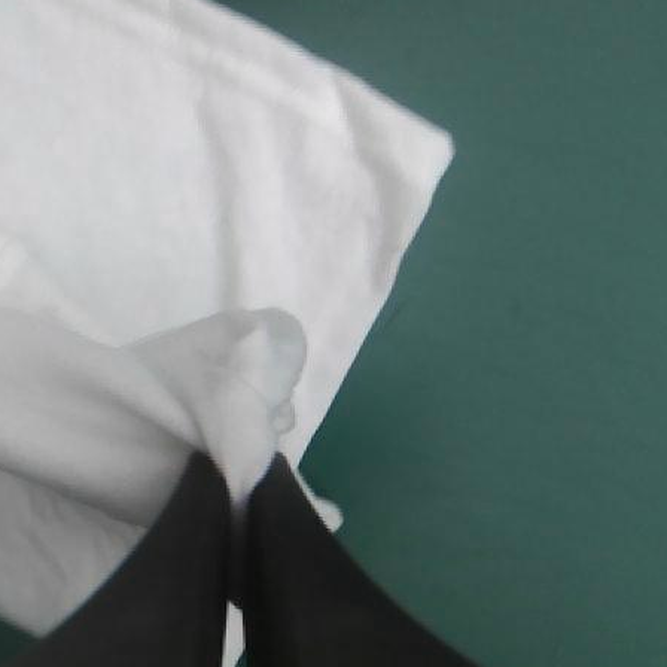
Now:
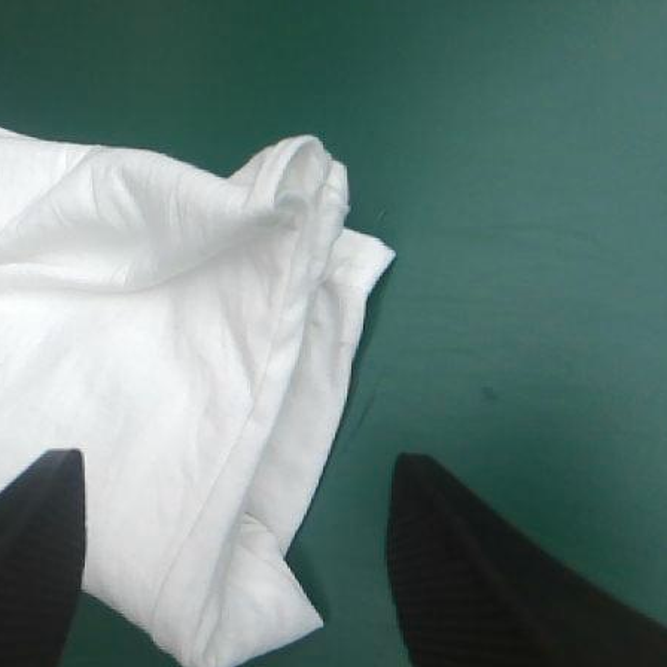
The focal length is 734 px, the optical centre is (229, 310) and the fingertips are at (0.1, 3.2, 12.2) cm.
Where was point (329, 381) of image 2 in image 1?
[371, 282]
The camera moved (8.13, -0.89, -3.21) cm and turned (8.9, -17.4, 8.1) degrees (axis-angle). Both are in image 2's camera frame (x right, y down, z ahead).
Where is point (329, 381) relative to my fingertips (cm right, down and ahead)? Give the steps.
Same point in image 1: (371, 282)
Lens distortion: small
Without the rotation = (371, 282) rotated by (-8.9, 17.4, -8.1) degrees = (628, 361)
Disparity in x = 628 − 329 = 299 px
Pixels from centre = 628 − 229 = 399 px
Depth = (focal length × move right − pixels from centre × move ahead) ÷ disparity = (734 × 8.13 − 399 × (-3.21)) ÷ 299 = (5967.42 − (-1280.79)) ÷ 299 = 7248.21 ÷ 299 = 24.2 cm
Right of the camera = (x − centre x) × depth ÷ focal length = (329 − 229) × 24.2 ÷ 734 = 3.3 cm
Down from the camera = (y − centre y) × depth ÷ focal length = (381 − 310) × 24.2 ÷ 734 = 2.3 cm
From the fingertips = (right, down, depth) − fingertips = (3.3, 2.3, 24.2) − (0.1, 3.2, 12.2) = (3.2, -0.9, 12.0) cm
Would closing now pinch that exact spot? no
